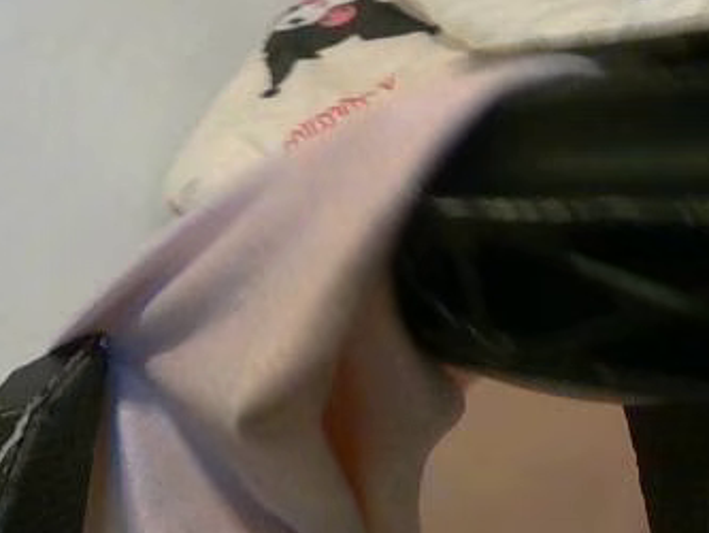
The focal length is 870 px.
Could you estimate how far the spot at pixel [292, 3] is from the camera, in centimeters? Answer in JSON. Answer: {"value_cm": 113.3}
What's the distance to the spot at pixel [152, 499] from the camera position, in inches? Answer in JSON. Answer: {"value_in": 3.9}
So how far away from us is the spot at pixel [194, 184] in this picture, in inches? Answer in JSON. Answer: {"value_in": 35.5}
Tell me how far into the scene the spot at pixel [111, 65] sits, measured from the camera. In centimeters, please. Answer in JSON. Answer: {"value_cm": 93.4}
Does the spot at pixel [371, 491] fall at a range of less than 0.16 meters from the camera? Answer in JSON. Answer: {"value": true}
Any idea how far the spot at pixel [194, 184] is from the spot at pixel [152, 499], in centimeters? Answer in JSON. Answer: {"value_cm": 82.3}
